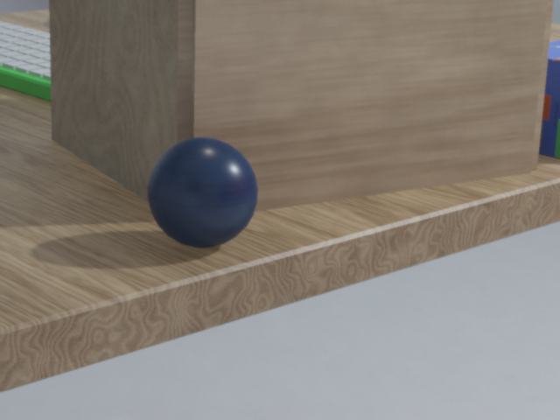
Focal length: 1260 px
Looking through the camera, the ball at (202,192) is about 62.0 centimetres away.
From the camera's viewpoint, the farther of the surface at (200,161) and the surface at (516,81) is the surface at (516,81).
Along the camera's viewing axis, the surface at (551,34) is 135.4 centimetres out.
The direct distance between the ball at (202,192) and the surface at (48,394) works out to 153.6 centimetres.
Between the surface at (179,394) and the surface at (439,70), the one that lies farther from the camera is the surface at (179,394).
